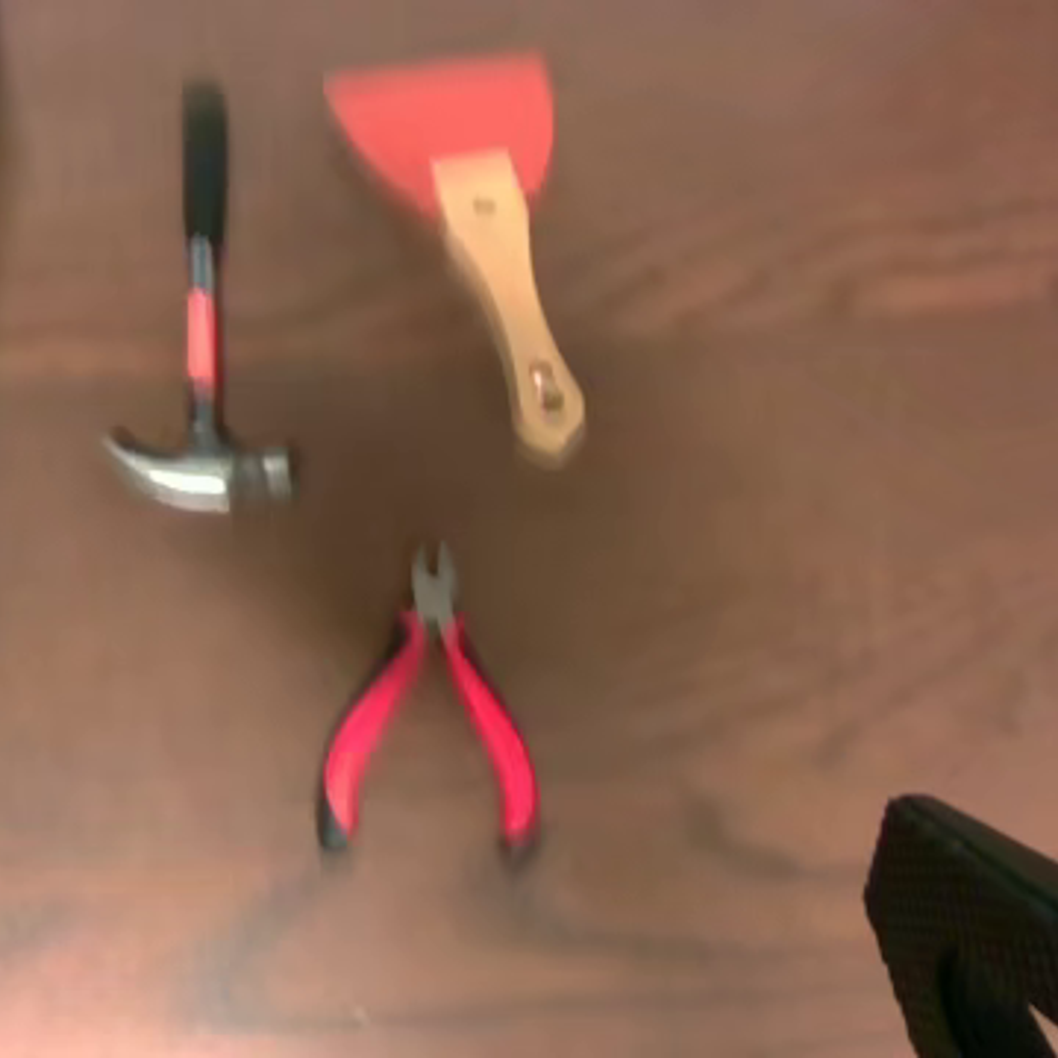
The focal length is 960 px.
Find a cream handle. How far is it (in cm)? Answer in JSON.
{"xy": [480, 189], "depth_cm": 38.2}
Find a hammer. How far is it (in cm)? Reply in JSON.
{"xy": [204, 480], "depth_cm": 33.3}
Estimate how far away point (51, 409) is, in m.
0.345
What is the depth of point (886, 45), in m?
0.460
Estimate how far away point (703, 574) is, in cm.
35.5
